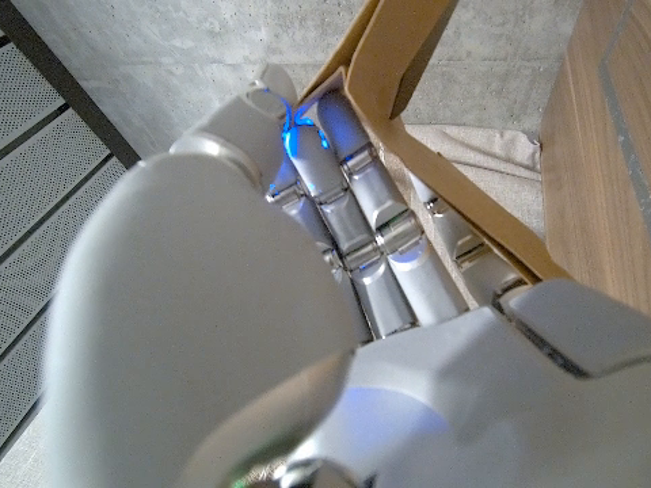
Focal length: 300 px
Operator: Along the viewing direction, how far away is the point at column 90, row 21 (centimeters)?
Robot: Depth: 99.7 cm.
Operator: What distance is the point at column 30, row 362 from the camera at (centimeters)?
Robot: Estimated at 118.9 cm.
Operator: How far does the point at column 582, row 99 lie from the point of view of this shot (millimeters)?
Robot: It's roughly 457 mm from the lens.
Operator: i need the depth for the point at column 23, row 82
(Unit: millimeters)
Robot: The camera is 1111 mm from the point at column 23, row 82.
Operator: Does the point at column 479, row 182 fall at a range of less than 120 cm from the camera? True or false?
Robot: True.
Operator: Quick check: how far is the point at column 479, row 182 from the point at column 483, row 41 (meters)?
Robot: Just about 0.278 m.
